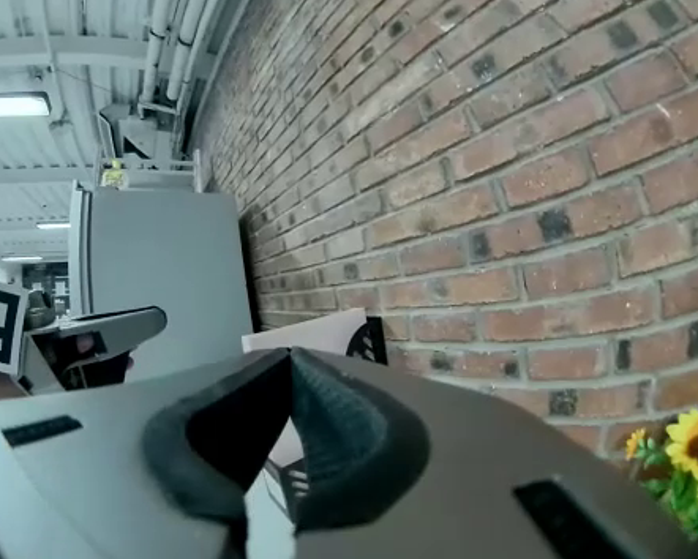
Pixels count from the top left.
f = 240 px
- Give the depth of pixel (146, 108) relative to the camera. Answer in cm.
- 100.4 cm
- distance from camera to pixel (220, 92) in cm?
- 94.4 cm
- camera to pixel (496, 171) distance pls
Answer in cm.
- 29.4 cm
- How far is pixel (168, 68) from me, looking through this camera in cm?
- 83.7 cm
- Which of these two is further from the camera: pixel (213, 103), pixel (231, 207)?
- pixel (213, 103)
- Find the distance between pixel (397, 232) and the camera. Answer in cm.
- 42.4 cm
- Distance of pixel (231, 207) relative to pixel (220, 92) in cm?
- 86.7 cm
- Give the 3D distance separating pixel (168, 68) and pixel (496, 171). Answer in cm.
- 181.6 cm
